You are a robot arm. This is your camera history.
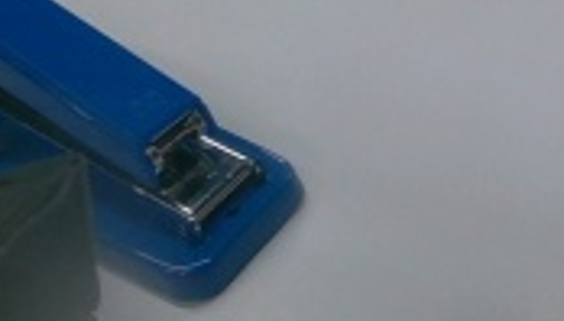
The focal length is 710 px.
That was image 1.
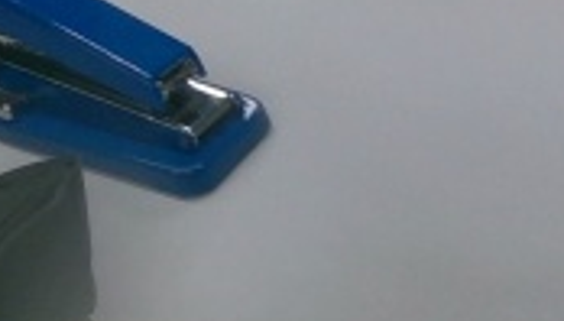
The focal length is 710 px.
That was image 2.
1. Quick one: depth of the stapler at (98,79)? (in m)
0.251 m
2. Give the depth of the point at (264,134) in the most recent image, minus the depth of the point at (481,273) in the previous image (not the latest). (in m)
0.089 m
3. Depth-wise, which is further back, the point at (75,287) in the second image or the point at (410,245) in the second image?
the point at (410,245) in the second image
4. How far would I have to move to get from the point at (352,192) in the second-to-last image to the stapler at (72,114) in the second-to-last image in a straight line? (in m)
0.078 m
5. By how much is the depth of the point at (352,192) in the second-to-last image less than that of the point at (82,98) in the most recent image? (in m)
0.062 m
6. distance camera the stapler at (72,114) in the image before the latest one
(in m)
0.186 m
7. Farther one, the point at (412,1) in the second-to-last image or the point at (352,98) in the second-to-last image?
the point at (412,1) in the second-to-last image
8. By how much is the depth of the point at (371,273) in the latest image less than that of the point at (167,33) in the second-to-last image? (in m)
0.073 m
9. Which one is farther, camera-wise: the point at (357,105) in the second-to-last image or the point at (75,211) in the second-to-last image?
the point at (357,105) in the second-to-last image
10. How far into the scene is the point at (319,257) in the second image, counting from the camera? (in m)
0.215 m
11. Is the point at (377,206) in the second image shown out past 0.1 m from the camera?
yes
